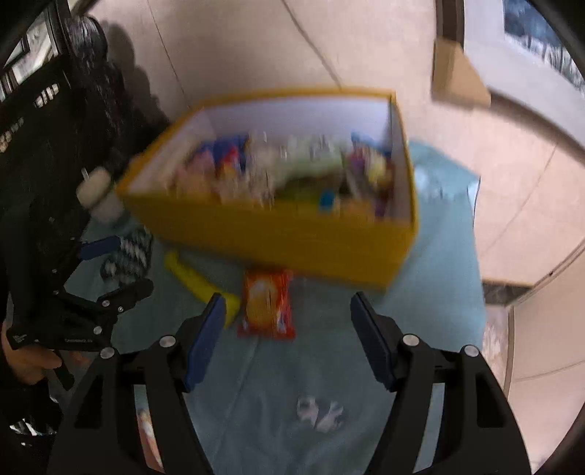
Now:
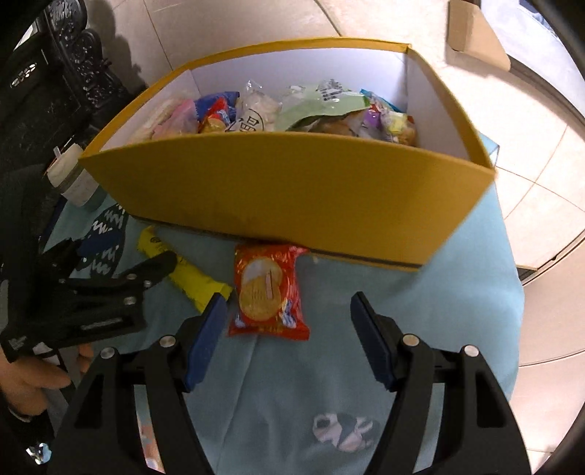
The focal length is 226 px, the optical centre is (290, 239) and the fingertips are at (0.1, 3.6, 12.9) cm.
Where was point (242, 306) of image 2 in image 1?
[248, 315]
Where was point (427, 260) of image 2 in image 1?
[391, 284]
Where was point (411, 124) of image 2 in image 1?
[388, 170]
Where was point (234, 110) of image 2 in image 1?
[244, 157]
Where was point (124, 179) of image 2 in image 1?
[155, 216]
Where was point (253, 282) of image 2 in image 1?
[257, 297]
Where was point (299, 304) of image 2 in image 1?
[289, 314]
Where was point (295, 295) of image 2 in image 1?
[286, 307]
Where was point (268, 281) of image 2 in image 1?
[268, 297]
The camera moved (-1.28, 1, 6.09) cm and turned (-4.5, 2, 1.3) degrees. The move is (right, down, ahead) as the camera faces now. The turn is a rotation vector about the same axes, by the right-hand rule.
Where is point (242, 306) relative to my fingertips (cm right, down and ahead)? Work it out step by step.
Match in image 1: (248, 315)
Lens distortion: too large to triangulate
Depth ≈ 15.5 cm
Right of the camera ≈ -3.5 cm
Down from the camera ≈ 4.8 cm
Offset = (right, down, depth) - fingertips = (-3.5, 4.8, 15.5) - (0.1, 3.6, 12.9) = (-3.6, 1.2, 2.6) cm
Between the fingers? no
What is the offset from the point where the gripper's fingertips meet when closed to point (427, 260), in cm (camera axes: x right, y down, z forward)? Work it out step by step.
Match in image 1: (391, 284)
Lens distortion: too large to triangulate
Depth ≈ 15.2 cm
Right of the camera ≈ 10.8 cm
Down from the camera ≈ 1.7 cm
Offset = (right, down, depth) - fingertips = (10.8, 1.7, 15.2) - (0.1, 3.6, 12.9) = (10.7, -1.9, 2.3) cm
Between the fingers? no
